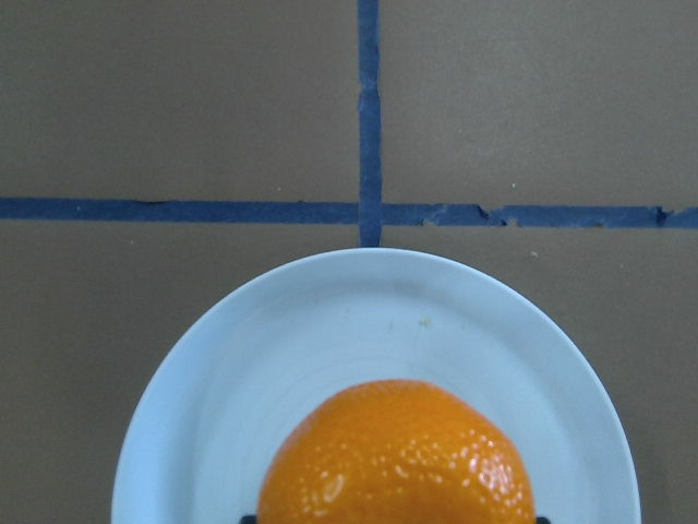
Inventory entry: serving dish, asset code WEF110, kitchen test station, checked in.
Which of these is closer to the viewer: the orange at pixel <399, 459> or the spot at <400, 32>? orange at pixel <399, 459>
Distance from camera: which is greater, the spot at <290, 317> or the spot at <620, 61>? spot at <620, 61>
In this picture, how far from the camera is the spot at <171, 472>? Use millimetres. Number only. 192
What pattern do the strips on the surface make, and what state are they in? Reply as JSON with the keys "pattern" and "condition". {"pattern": "cross", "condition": "torn in places"}
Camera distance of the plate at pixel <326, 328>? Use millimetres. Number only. 203
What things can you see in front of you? An orange fruit, a pale plate, blue tape strips and a brown surface
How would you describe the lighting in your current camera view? The lighting is rather dim, with small bright highlights where light reflects off a shiny surface.
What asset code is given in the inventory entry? WEF110
